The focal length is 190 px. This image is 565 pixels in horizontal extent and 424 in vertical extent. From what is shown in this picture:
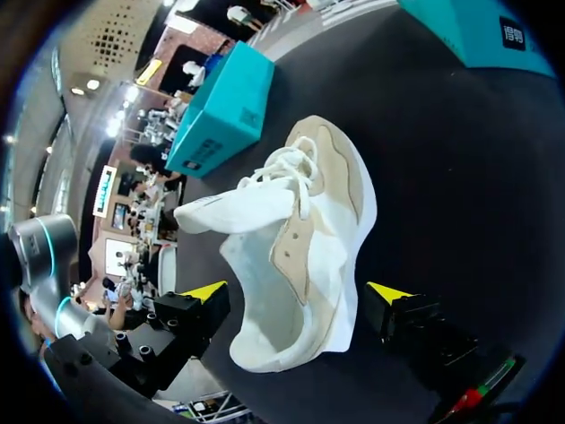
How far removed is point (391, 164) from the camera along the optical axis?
181 mm

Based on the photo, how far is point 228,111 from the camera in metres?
0.33

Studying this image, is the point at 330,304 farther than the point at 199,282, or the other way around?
the point at 199,282

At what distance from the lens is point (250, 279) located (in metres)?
0.16

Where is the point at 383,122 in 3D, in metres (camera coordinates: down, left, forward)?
(-0.114, -0.124, 0.193)

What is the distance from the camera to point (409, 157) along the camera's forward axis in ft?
0.54

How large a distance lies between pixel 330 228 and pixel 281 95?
357mm

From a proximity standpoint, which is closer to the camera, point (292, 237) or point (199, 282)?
point (292, 237)

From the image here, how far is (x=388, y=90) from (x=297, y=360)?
33.1 cm

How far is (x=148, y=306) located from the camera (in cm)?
213.5

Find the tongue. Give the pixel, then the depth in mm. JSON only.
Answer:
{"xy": [231, 212], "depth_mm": 102}

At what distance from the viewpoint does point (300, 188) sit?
0.14 m

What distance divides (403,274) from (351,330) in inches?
3.17

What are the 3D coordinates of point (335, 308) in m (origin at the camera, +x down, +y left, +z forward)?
(0.083, -0.044, 0.142)

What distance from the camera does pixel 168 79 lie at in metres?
3.72

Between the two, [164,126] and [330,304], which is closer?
[330,304]

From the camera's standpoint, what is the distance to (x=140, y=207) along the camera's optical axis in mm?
2542

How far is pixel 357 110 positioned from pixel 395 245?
188mm

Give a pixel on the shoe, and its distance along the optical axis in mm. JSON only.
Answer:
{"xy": [302, 256], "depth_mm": 126}
